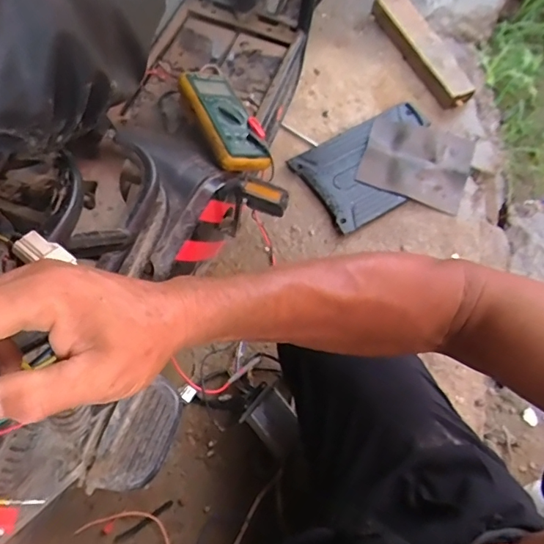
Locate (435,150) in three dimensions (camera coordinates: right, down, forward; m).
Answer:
(0.374, -0.279, 1.082)

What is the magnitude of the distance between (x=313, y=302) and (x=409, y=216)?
0.78m

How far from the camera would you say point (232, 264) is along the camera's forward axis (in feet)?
3.20

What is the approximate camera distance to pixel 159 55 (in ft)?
2.78

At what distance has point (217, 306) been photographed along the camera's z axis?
11.42 inches

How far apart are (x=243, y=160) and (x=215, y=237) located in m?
0.12

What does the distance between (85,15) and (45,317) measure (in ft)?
0.51

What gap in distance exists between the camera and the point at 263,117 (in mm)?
808

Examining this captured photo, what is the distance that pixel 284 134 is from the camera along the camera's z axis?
1.11m

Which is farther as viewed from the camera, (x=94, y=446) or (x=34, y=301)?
(x=94, y=446)

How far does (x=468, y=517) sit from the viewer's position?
470 millimetres

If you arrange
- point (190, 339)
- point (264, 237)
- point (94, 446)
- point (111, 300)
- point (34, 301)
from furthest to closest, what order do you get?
1. point (264, 237)
2. point (94, 446)
3. point (190, 339)
4. point (111, 300)
5. point (34, 301)

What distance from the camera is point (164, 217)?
54.8 centimetres

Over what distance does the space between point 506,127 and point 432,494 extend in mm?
1370

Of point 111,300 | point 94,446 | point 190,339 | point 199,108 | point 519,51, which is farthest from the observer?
point 519,51

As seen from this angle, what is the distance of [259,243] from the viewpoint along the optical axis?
3.244 feet

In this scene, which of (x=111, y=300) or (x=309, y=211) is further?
(x=309, y=211)

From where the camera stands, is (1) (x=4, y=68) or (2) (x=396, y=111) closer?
(1) (x=4, y=68)

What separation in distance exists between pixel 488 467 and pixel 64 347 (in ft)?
1.60

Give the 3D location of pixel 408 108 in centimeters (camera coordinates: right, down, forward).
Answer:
(33.3, -40.0, 115.5)

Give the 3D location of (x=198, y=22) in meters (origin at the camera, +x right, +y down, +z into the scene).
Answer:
(-0.141, -0.476, 0.899)

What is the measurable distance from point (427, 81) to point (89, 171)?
0.98 meters

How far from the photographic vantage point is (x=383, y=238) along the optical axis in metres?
1.02
